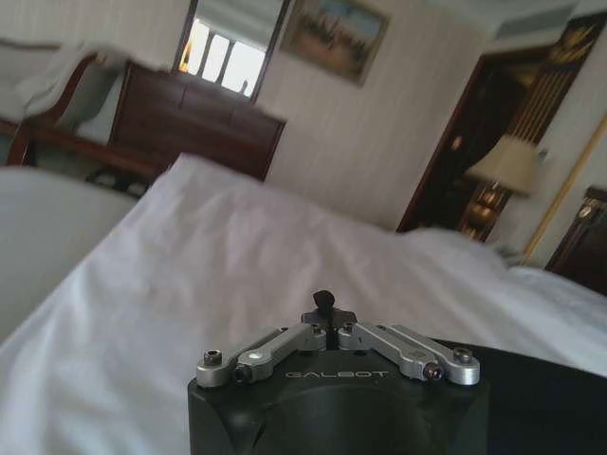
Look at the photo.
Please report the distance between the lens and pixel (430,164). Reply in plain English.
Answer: About 3.67 metres.
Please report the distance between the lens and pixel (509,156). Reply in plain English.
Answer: About 2.34 metres.
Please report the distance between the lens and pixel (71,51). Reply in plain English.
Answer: About 2.38 metres.
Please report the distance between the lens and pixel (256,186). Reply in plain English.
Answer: About 1.36 metres.
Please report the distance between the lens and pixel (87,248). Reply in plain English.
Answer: About 0.88 metres.
